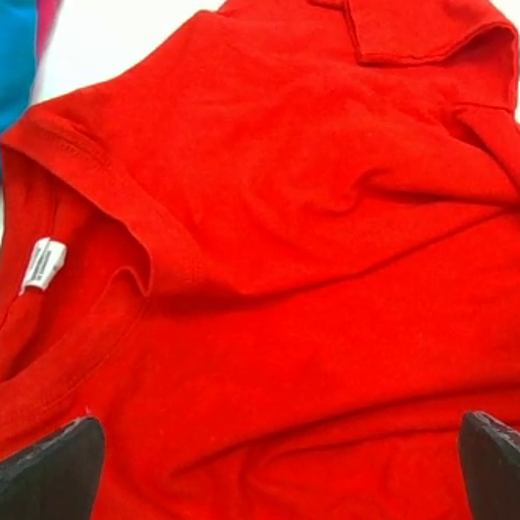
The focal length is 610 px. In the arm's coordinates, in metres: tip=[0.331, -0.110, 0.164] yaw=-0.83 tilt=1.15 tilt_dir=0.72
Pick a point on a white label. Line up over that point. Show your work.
White label: at (49, 252)
Going straight down, the gripper lands at: (279, 472)
Gap right in the image ~ -0.114 m
Gap up in the image ~ 0.102 m
Image right, in the arm's axes = (cos(yaw), sin(yaw)) = (cos(-0.83), sin(-0.83)) = (0.675, -0.738)
Image up, in the arm's axes = (-sin(yaw), cos(yaw)) = (0.738, 0.675)
Move = gap right * image right + gap up * image up = -0.114 * (0.675, -0.738) + 0.102 * (0.738, 0.675) = (-0.002, 0.153) m
Target = tip + move = (0.331, -0.110) + (-0.002, 0.153) = (0.329, 0.043) m
Distance to move = sqrt((-0.002)**2 + 0.153**2) = 0.153 m
Lined up already (within 0.02 m)? 0.153 >= 0.02, so no
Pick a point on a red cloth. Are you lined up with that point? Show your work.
Red cloth: at (328, 257)
Going straight down, the gripper lands at: (279, 472)
Gap right in the image ~ 0.023 m
Gap up in the image ~ 0.110 m
Image right, in the arm's axes = (cos(yaw), sin(yaw)) = (cos(-0.83), sin(-0.83)) = (0.675, -0.738)
Image up, in the arm's axes = (-sin(yaw), cos(yaw)) = (0.738, 0.675)
Move = gap right * image right + gap up * image up = 0.023 * (0.675, -0.738) + 0.110 * (0.738, 0.675) = (0.097, 0.057) m
Target = tip + move = (0.331, -0.110) + (0.097, 0.057) = (0.428, -0.053) m
Distance to move = sqrt(0.097**2 + 0.057**2) = 0.113 m
Lined up (within 0.02 m)? 0.113 >= 0.02, so no
